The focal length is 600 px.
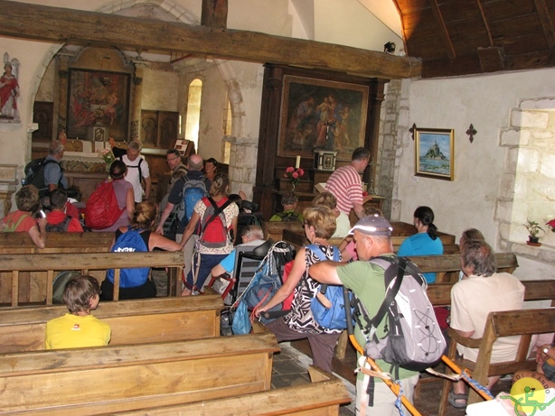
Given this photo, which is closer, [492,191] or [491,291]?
[491,291]

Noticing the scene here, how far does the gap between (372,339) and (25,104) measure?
8.83 m

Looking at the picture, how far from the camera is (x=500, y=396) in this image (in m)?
2.44

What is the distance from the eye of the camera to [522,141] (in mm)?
7178

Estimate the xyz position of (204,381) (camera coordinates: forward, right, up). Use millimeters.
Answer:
(3252, -397, -948)

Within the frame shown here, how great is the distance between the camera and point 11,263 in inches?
173

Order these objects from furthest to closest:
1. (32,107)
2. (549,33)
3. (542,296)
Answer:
(32,107)
(549,33)
(542,296)

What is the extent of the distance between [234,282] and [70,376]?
221cm

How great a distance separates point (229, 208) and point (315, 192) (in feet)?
18.5

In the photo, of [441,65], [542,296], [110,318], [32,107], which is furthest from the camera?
[32,107]

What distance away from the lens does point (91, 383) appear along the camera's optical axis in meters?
2.94

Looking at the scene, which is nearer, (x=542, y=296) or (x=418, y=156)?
(x=542, y=296)

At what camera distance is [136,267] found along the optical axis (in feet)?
15.5

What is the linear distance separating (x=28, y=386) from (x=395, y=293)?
5.87ft

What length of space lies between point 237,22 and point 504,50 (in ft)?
18.0

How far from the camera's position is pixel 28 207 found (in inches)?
208

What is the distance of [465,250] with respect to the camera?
13.1 feet

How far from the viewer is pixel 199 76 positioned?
54.1 ft

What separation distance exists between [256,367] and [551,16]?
542 cm

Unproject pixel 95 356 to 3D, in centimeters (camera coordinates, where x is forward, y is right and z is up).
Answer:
(289, -88, -72)

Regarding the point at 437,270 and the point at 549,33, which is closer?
the point at 437,270

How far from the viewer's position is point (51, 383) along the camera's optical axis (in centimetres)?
285

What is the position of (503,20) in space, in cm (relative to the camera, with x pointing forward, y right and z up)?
(720, 273, 227)
